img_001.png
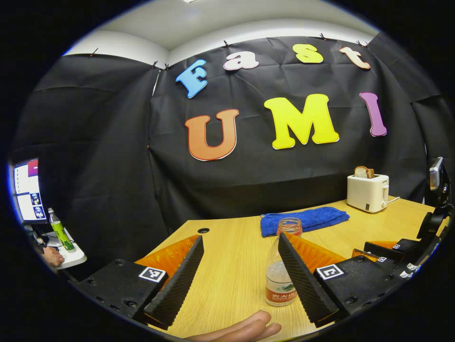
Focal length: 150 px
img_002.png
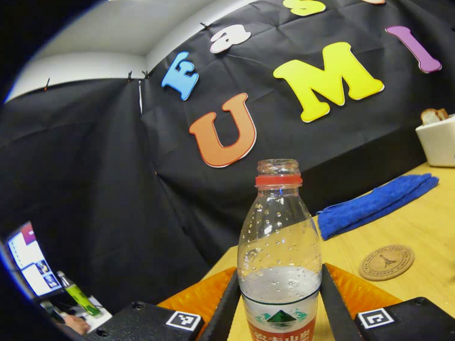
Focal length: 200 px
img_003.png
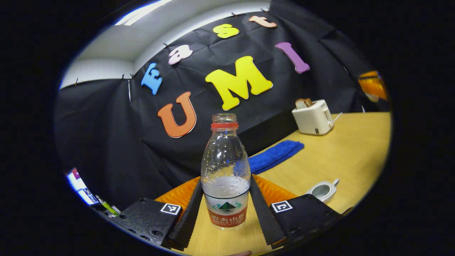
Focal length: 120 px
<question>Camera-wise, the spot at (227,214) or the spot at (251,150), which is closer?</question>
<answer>the spot at (227,214)</answer>
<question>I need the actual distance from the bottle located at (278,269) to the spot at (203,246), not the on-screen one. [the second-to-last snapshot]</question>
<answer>674 millimeters</answer>
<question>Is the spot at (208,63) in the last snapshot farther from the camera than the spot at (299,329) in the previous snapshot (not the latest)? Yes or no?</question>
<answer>yes</answer>
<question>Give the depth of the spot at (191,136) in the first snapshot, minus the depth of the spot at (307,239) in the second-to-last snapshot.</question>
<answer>559 millimeters</answer>
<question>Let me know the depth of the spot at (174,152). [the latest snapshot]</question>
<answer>598 millimeters</answer>
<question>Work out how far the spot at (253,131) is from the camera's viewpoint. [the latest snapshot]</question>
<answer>561 millimeters</answer>
